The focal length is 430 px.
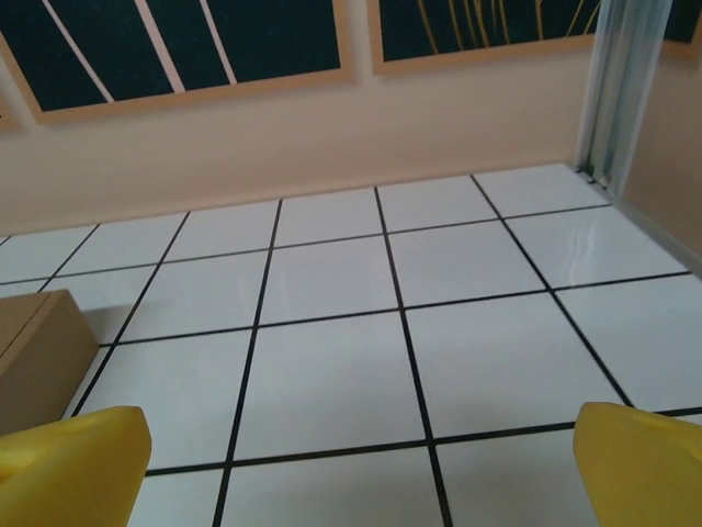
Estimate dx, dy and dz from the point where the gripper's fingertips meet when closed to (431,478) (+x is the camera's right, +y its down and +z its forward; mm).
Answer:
(34, 60, 101)

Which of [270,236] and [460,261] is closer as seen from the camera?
[460,261]

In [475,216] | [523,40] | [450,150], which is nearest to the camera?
[475,216]

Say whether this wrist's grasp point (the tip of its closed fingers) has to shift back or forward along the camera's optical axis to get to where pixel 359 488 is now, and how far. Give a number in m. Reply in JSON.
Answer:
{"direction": "forward", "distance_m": 0.101}

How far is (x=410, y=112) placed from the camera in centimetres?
45.1

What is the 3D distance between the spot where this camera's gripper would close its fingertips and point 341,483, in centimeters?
12.2

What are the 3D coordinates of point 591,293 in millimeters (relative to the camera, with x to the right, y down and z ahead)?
(156, 17, 279)

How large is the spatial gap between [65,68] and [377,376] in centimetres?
42.3

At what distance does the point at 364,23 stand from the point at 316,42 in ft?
0.160

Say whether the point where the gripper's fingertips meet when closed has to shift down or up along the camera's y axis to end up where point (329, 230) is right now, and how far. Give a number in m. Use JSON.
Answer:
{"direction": "up", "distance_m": 0.069}

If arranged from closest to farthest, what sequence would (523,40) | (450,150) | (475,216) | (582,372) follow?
(582,372), (475,216), (523,40), (450,150)

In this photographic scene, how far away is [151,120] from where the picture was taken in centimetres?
44.5

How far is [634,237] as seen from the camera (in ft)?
1.063

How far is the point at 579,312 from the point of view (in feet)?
0.874

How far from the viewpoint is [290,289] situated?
325 millimetres

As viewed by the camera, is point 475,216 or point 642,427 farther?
point 475,216

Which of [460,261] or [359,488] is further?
[460,261]

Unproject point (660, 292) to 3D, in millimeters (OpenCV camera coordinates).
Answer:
(197, 15, 272)

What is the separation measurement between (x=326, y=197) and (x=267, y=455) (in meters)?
0.286

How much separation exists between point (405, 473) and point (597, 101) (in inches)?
16.86

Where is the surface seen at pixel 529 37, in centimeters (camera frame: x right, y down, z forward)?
(17.4, -22.4, 41.8)

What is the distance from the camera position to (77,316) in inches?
10.94

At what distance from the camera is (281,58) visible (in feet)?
1.376

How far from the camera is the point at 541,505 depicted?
0.584ft

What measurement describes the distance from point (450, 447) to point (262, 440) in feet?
0.307

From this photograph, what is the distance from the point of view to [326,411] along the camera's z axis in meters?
0.231

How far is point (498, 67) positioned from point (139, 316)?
0.402m
